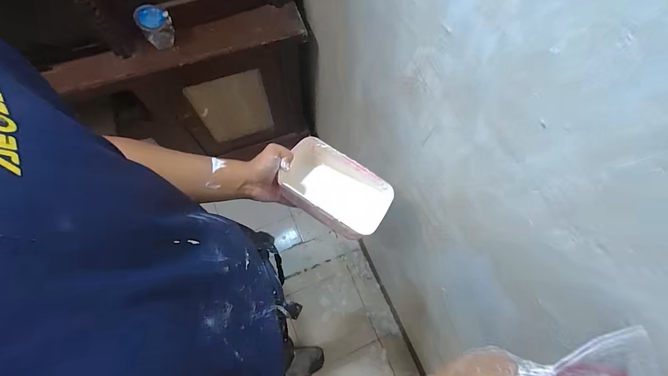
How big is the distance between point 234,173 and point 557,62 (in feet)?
1.333

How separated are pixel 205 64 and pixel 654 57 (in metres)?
0.842

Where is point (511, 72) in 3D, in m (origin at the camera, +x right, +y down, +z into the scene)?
(0.184, -0.119, 0.316)

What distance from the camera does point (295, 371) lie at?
1.118 meters

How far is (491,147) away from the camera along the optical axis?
38.0 centimetres

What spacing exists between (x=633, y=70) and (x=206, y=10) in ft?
2.844

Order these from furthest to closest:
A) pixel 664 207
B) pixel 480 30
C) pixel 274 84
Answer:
pixel 274 84 → pixel 480 30 → pixel 664 207

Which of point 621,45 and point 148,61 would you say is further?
point 148,61

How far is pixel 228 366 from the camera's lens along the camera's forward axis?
264 millimetres

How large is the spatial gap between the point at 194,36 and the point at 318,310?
1.018 meters

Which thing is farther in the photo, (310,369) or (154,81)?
(310,369)

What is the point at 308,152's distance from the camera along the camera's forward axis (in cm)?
54.5

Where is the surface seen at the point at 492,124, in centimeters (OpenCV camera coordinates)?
(18.9, -7.6, 36.3)

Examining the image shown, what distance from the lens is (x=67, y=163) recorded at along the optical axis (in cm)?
20.6

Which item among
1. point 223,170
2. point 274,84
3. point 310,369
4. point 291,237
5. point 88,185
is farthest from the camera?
point 291,237

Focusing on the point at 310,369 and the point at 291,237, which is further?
the point at 291,237

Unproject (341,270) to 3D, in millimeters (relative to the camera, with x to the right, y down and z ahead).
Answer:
(33, 343, 1273)

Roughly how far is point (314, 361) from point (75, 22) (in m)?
1.237

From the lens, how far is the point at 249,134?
3.517 feet

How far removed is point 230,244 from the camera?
13.57 inches

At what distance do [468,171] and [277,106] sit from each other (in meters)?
0.726

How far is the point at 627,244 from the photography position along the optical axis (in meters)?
0.273

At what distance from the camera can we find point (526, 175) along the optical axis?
13.67 inches
